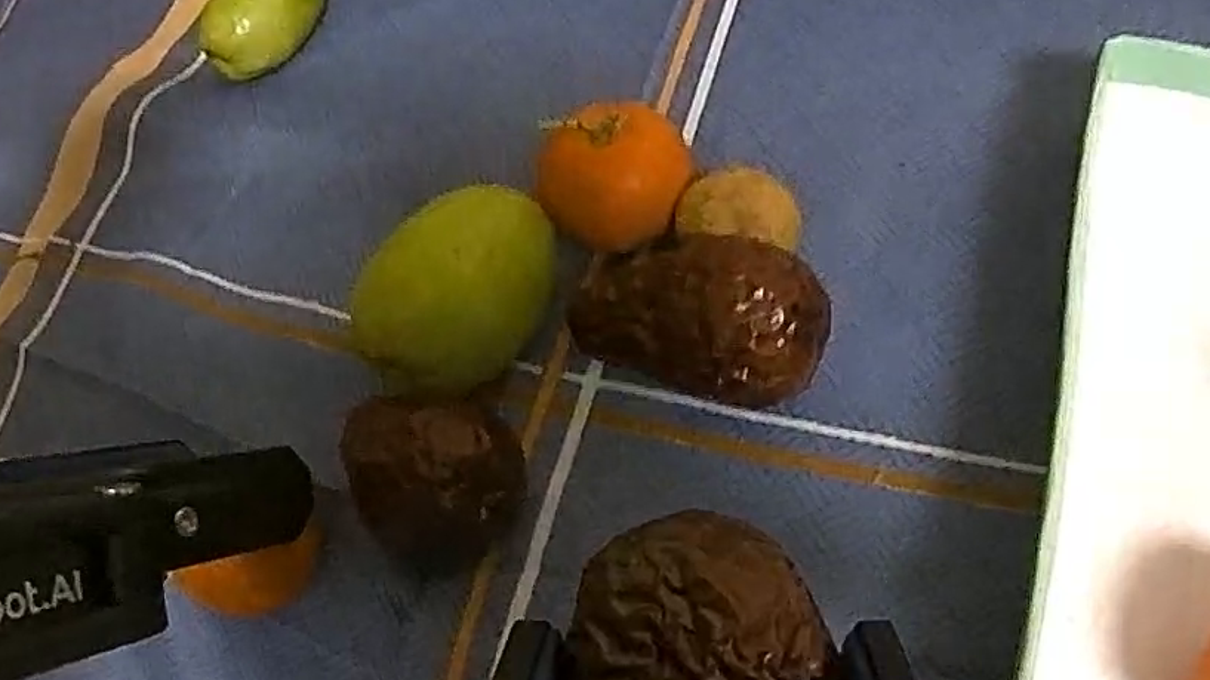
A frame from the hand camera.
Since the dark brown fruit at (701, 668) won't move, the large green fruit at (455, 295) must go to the right in the image to meet it.
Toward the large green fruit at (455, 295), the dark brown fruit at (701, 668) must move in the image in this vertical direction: up.
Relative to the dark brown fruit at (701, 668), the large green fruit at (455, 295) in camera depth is farther.
